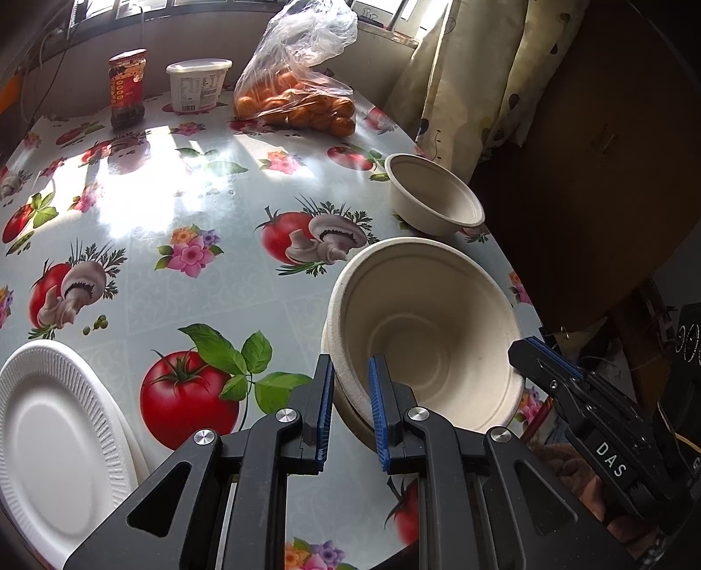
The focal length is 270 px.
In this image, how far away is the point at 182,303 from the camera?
0.170 m

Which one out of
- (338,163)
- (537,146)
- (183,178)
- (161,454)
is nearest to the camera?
(161,454)

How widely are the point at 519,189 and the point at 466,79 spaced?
0.541m

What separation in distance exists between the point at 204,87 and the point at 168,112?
8.7 cm

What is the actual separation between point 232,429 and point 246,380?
0.034 metres

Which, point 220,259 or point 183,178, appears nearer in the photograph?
point 220,259

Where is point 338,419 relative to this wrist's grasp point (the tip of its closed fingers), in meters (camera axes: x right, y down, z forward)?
(-0.007, 0.047, 0.034)

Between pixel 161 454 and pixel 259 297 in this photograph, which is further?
pixel 259 297

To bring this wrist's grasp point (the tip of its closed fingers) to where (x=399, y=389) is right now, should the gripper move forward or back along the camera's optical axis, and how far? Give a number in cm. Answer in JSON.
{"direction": "back", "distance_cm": 3.6}

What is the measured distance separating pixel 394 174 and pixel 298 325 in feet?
0.701

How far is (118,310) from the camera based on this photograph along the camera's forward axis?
0.481ft

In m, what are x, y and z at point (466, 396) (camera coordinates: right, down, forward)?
(0.079, 0.068, 0.159)

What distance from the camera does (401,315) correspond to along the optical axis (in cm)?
18.6

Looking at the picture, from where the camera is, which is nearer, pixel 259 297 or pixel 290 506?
pixel 290 506

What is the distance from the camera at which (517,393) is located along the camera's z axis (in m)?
0.131

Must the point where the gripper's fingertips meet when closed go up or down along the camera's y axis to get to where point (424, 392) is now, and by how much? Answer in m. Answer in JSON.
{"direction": "down", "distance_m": 0.032}

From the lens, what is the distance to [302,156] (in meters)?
0.319

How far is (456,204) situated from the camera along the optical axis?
0.317m

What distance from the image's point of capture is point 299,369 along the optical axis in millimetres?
176

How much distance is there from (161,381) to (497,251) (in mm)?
399

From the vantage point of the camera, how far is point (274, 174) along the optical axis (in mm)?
279

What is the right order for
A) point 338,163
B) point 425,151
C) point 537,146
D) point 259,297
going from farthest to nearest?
point 537,146 > point 425,151 > point 338,163 > point 259,297

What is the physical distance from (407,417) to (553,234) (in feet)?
3.153

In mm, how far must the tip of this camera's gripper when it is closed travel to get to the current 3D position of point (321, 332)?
69

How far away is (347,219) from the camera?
27.3 centimetres

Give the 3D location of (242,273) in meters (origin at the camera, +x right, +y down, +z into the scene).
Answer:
(-0.083, -0.016, 0.200)

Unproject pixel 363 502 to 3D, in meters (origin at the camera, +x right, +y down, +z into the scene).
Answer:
(0.010, 0.134, 0.136)
